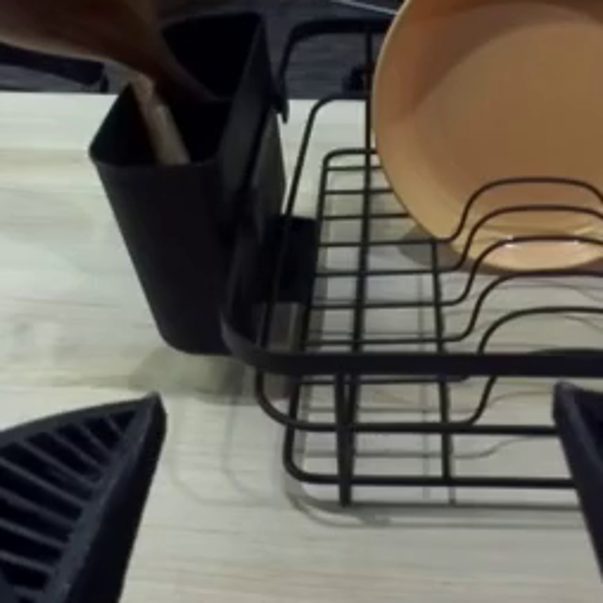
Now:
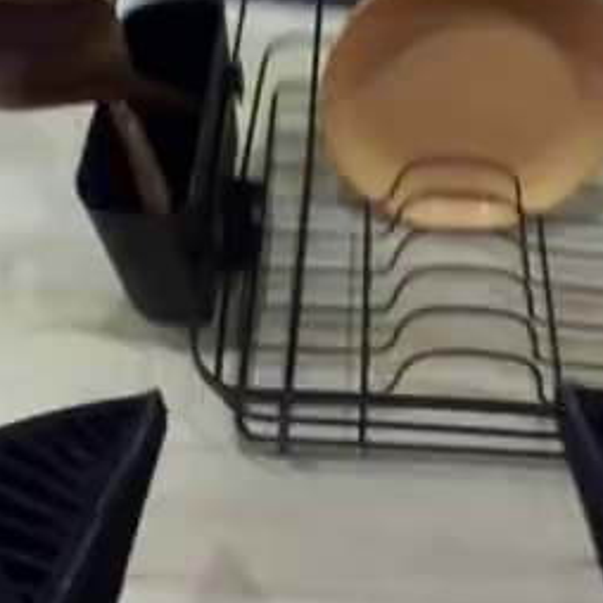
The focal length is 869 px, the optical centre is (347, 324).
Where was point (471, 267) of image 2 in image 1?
[567, 308]
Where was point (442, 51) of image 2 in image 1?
[506, 61]
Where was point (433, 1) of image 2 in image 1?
[490, 2]
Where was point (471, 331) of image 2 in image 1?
hidden
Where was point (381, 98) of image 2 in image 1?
[441, 122]
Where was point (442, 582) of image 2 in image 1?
out of view
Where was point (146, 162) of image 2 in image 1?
[174, 151]
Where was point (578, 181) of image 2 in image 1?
out of view
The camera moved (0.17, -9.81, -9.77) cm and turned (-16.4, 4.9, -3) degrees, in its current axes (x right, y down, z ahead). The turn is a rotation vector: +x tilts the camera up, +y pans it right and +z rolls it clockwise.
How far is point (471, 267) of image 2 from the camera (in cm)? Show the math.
In image 1: (567, 308)
Lens distortion: small
With the camera's turn undone = (567, 308) rotated by (16.4, -4.9, 3) degrees = (504, 64)
Parallax in y = 64 − 267 = -203 px
Pixels from centre = 64 − 324 = -260 px
Depth = (focal length × move down − pixels from centre × move ahead) ÷ parallax = (869 × (-9.81) − (-260) × (-9.77)) ÷ (-203) = (-8524.89 − 2540.2) ÷ (-203) = -11065.09 ÷ (-203) = 54.5 cm
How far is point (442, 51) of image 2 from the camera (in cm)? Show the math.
In image 1: (506, 61)
Lens distortion: small
With the camera's turn undone = (506, 61) rotated by (16.4, -4.9, 3) degrees = (469, -231)
Parallax in y = -231 − 51 = -282 px
Pixels from centre = -231 − 324 = -555 px
Depth = (focal length × move down − pixels from centre × move ahead) ÷ parallax = (869 × (-9.81) − (-555) × (-9.77)) ÷ (-282) = (-8524.89 − 5422.35) ÷ (-282) = -13947.24 ÷ (-282) = 49.5 cm
